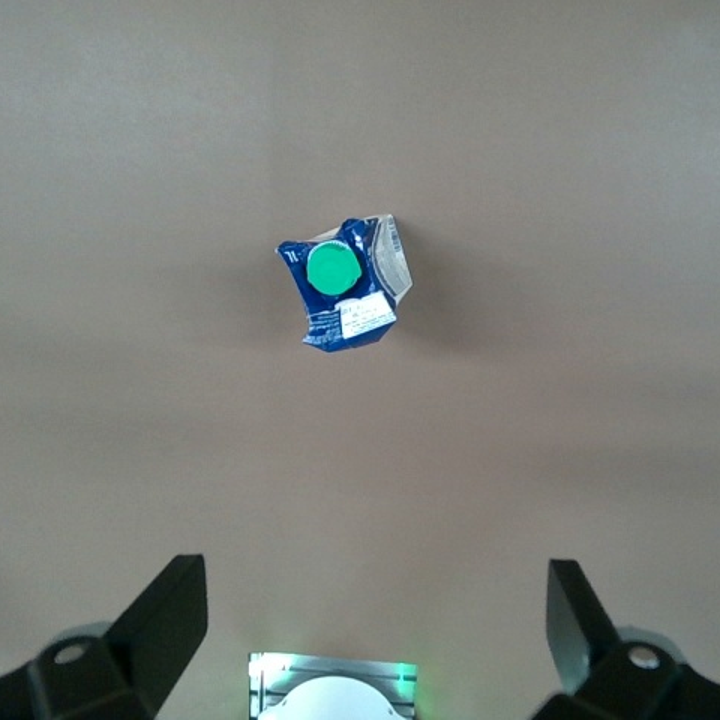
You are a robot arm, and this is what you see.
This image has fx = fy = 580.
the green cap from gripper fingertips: 0.234 meters.
